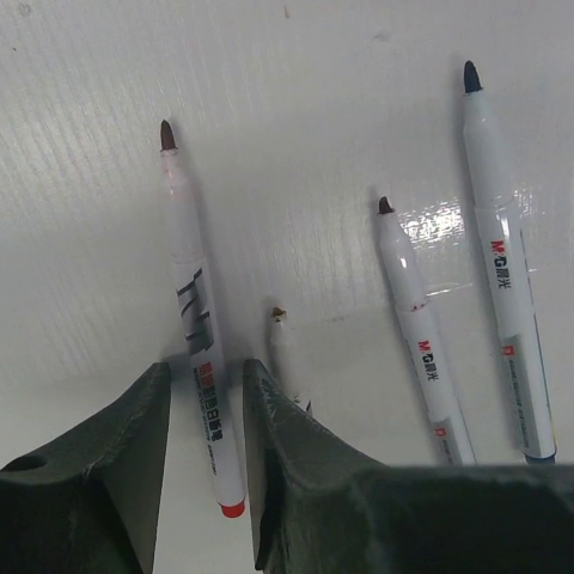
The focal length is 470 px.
Query: does the tool need to go right to center on the pen at (x=498, y=215)
Yes or no?
Result: yes
Query: The pen at (x=498, y=215): how far in front of the fingers, along the direction the hand points?
Result: 0.014 m along the approach axis.
